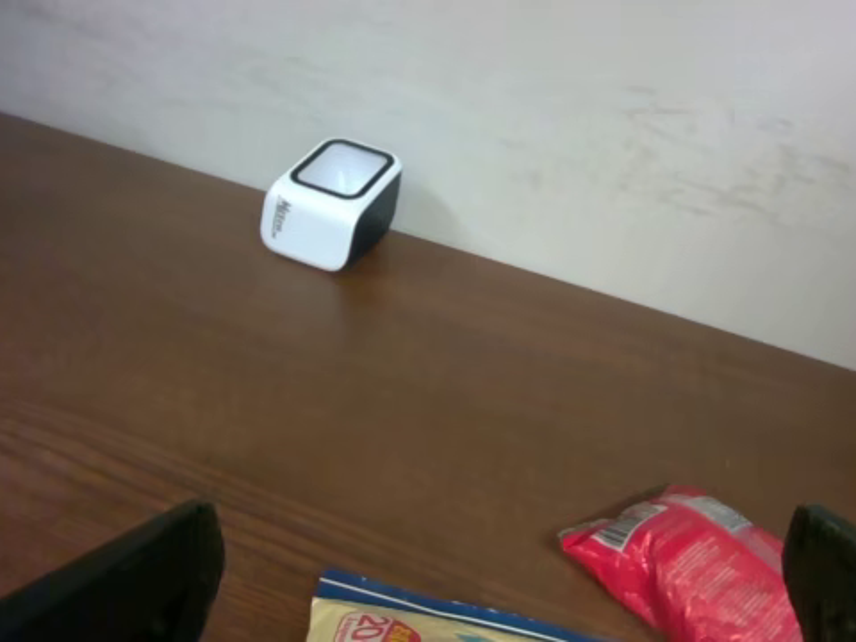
Tell me how far into the scene the packet near 678,559 sits, measured from the camera. Answer in centimeters. Digits only. 27.9
To point the jaws dead-on at the packet near 678,559, how much should they move horizontally and vertically in the gripper's own frame (centimeters)? right: 8.5; down: 15.0
